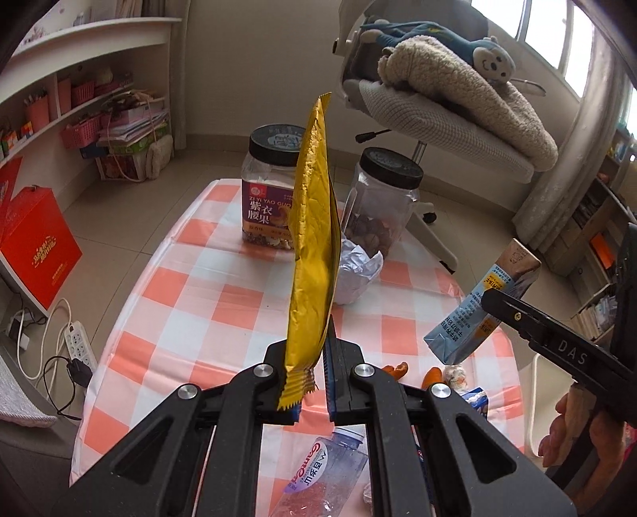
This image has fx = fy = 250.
[request] distance the crumpled white paper seen at <356, 275> and the office chair seen at <446, 119>
(A) 65 cm
(B) 32 cm
[reply] (B)
[request] i need the depth for the crumpled white paper seen at <356, 275>
(A) 58 cm
(B) 29 cm
(C) 14 cm
(D) 7 cm
[reply] (B)
[request] I need to know which is nearer the camera, point <444, 146> or point <270, 57>.
(A) point <270, 57>
(B) point <444, 146>
[reply] (B)
